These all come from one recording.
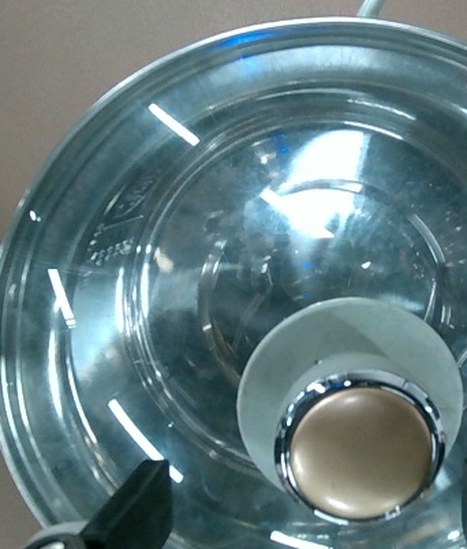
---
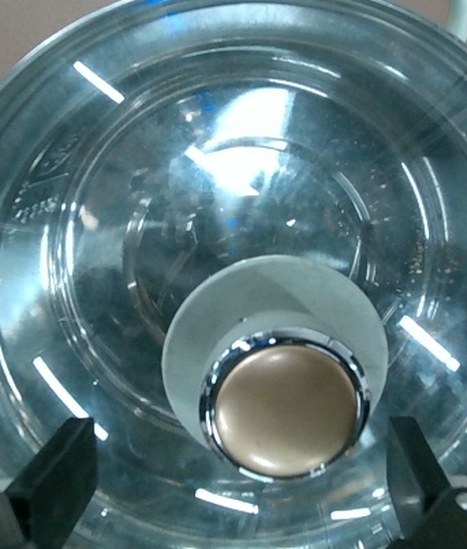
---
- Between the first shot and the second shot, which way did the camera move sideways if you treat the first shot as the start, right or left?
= right
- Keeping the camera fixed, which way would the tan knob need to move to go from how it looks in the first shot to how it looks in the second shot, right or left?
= left
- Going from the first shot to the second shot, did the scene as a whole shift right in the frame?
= no
